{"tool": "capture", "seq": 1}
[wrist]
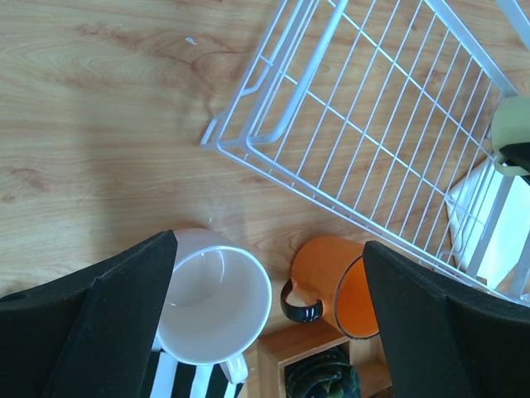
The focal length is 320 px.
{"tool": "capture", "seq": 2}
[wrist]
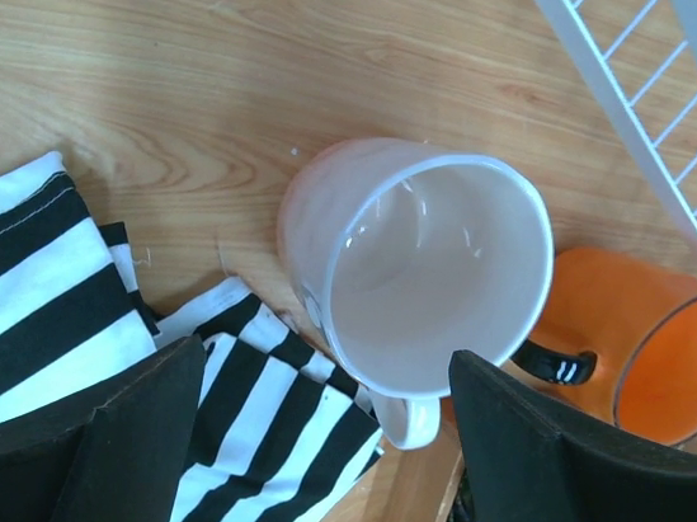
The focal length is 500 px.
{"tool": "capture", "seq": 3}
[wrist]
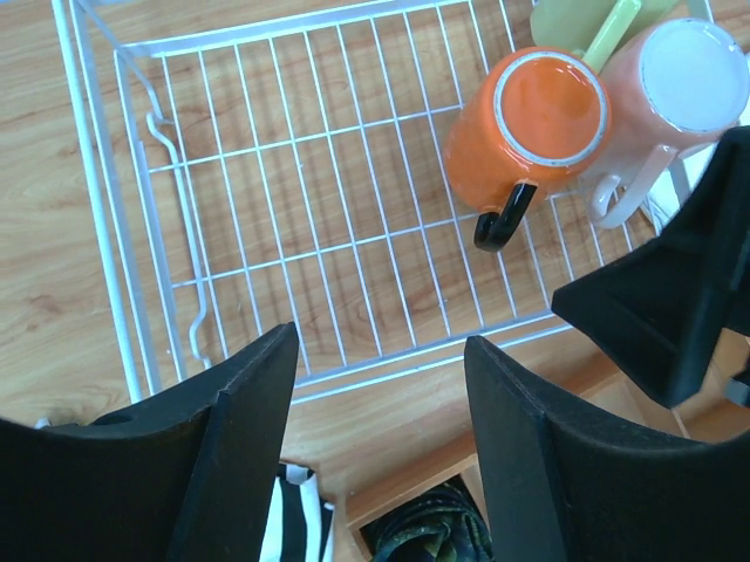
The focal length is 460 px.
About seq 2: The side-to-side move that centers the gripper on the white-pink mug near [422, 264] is two inches right.
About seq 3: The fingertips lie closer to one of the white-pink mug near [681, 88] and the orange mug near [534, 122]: the orange mug.
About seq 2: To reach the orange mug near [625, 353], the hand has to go right.
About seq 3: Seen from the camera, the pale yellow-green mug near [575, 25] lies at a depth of twelve inches.
